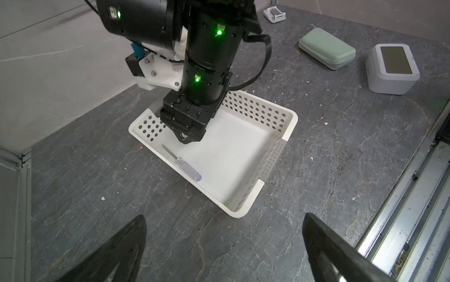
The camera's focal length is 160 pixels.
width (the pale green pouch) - 87 millimetres.
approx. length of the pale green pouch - 158 millimetres.
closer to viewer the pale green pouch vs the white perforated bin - The white perforated bin.
